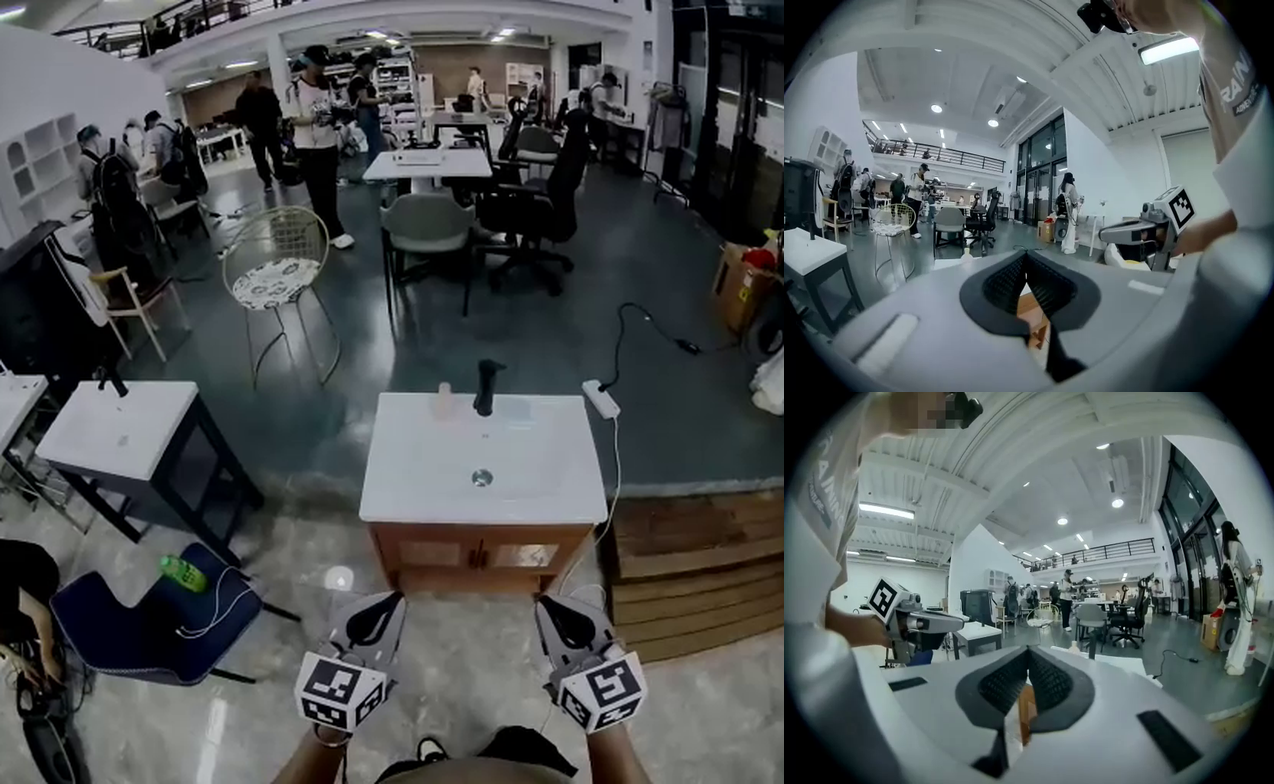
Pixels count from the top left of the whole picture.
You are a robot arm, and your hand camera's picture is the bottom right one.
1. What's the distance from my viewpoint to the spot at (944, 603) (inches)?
~112.9 inches
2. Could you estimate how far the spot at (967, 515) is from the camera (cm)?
~195.3 centimetres
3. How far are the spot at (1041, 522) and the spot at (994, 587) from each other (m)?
~4.917 metres
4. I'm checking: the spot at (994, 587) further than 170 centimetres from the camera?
Yes
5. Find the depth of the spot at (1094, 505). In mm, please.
~4711 millimetres
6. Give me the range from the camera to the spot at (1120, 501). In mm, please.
~3459 millimetres
